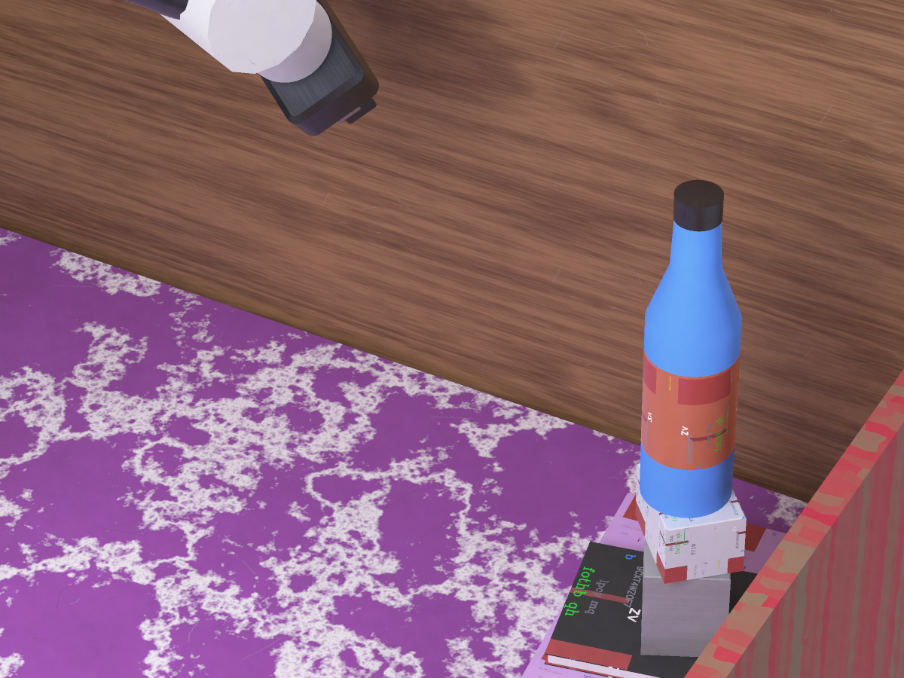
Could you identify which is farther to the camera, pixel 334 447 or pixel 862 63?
pixel 334 447

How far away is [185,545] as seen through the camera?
200.3 cm

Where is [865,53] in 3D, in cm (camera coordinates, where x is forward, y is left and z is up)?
(180.1, -26.3, 18.2)

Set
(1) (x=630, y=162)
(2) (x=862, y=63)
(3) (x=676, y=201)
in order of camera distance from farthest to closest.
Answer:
(1) (x=630, y=162), (2) (x=862, y=63), (3) (x=676, y=201)

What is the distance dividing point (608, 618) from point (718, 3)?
1.373ft

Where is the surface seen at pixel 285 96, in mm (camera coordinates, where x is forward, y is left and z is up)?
(1815, 107, 156)

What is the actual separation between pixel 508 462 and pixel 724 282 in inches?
15.28

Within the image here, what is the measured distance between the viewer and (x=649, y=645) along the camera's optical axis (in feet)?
6.143

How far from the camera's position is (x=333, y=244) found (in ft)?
7.028

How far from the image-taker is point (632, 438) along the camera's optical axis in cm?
209.4

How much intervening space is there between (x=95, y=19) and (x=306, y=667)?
547 mm

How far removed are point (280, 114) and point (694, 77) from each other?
35.9 centimetres

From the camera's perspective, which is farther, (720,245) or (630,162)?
(630,162)

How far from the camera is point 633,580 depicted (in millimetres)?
1938

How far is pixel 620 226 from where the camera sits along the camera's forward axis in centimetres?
198.6

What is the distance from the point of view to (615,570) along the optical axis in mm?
1946

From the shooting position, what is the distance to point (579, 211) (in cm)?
199.7
